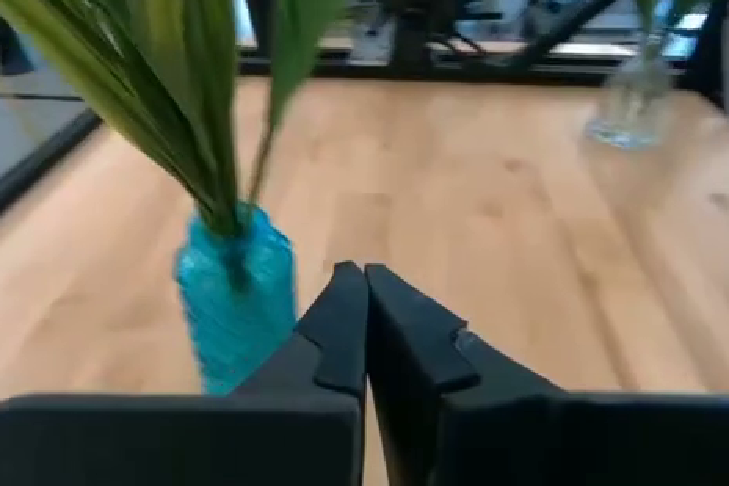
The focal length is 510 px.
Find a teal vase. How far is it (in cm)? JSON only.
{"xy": [231, 298], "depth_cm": 22.3}
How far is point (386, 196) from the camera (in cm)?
47.5
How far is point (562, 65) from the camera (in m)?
0.700
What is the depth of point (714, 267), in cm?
38.1
